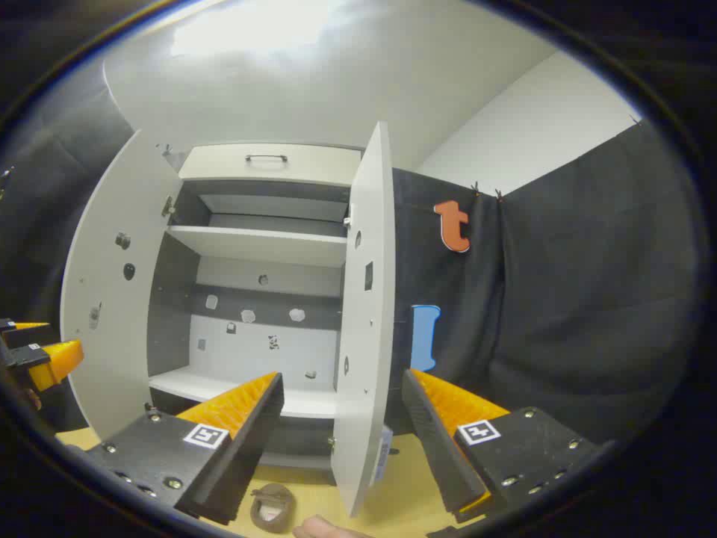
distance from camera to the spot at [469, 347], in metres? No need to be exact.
0.89 m.
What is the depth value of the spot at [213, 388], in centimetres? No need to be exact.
47 cm.
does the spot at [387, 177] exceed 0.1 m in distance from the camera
Yes.
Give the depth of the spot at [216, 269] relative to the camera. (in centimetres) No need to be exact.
70 cm.
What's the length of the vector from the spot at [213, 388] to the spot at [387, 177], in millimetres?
678 mm.
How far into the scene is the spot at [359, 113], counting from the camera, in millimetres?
1599 mm.
